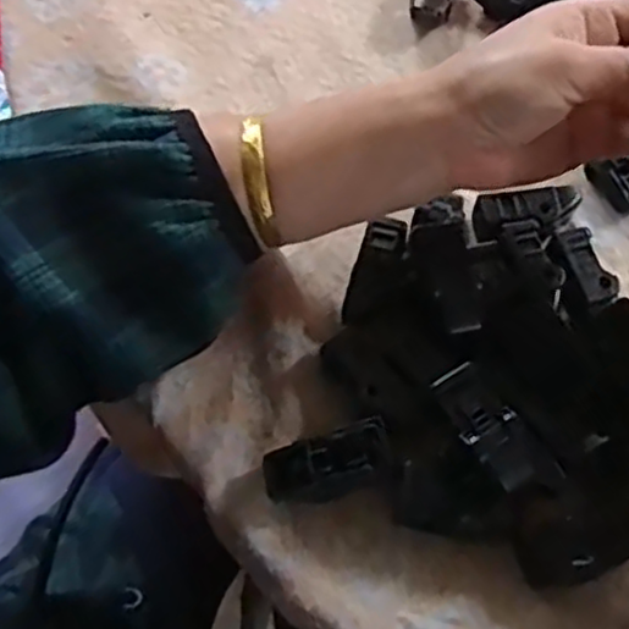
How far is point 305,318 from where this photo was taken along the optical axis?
37.0 cm

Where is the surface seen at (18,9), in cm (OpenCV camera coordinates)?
(-16.3, -16.9, 45.4)

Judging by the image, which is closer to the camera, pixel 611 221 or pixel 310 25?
pixel 611 221

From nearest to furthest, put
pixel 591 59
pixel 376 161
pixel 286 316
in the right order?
pixel 591 59 < pixel 376 161 < pixel 286 316

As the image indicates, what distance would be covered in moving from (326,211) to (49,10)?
231 millimetres

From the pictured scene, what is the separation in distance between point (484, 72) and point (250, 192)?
10.1 cm

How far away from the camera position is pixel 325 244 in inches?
15.50

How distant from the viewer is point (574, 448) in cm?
33.4

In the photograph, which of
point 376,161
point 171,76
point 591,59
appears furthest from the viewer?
point 171,76

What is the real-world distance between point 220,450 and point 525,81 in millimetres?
189

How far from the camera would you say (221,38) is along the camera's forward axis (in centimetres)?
44.1

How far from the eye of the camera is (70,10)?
450 mm

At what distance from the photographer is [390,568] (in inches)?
13.06

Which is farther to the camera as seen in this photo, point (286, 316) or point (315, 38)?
point (315, 38)

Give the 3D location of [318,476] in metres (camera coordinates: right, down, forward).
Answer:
(0.002, 0.060, 0.327)

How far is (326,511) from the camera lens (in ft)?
1.11

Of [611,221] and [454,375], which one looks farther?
[611,221]

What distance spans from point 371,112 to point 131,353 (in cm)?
13.0

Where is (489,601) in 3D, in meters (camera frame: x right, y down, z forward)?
(0.066, 0.106, 0.327)

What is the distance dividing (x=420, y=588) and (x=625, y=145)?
0.19 metres

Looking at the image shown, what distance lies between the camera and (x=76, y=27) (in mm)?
443

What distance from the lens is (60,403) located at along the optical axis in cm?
34.4

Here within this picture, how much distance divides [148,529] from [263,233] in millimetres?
355
